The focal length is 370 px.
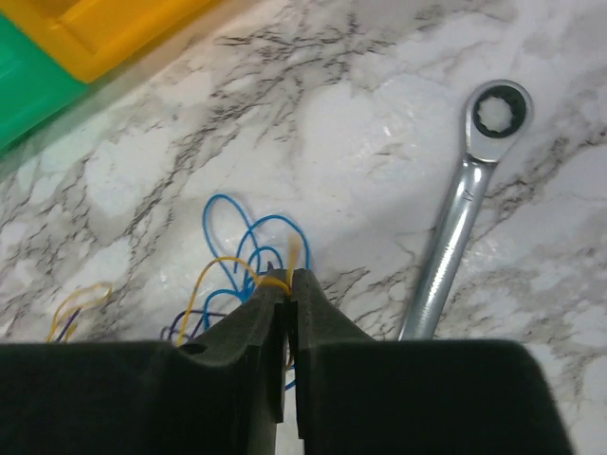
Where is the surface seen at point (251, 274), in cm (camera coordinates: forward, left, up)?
(21.9, 3.2, -2.6)

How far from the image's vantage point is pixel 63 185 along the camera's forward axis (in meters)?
0.230

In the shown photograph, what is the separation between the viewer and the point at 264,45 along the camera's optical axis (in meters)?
0.206

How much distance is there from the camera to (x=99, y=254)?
0.758ft

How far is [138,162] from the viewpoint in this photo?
22.2 cm

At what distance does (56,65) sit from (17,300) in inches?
6.14

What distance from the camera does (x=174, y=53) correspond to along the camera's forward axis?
213 mm

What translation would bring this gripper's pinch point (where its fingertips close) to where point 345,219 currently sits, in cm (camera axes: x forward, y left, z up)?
(6.0, -2.8, 2.5)

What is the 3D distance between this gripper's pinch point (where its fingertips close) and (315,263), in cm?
6.5

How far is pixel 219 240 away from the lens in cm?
22.0

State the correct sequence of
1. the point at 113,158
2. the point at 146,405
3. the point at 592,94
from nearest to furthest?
the point at 146,405 → the point at 592,94 → the point at 113,158

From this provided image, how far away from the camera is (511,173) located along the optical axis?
19.5 cm

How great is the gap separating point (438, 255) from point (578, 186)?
79 mm

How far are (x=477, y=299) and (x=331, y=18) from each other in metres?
0.172

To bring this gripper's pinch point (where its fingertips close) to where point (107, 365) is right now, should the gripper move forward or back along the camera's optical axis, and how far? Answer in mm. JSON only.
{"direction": "back", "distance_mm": 116}

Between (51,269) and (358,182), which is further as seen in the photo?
(51,269)

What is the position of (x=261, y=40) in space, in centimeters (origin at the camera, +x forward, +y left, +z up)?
(20.6, 2.5, 10.5)

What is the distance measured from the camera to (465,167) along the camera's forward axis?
194mm

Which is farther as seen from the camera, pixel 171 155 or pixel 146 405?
pixel 171 155

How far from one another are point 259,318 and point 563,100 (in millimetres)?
194

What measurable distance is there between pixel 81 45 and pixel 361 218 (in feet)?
0.539

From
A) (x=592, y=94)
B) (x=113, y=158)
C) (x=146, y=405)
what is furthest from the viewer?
(x=113, y=158)

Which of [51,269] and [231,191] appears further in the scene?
[51,269]

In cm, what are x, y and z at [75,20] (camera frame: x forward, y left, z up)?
(17.0, 10.6, 9.6)

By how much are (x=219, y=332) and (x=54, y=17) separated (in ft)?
0.573

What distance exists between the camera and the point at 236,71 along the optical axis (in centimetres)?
20.9

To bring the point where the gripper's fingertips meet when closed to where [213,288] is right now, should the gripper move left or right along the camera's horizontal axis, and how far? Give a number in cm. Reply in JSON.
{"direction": "left", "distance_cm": 4.9}
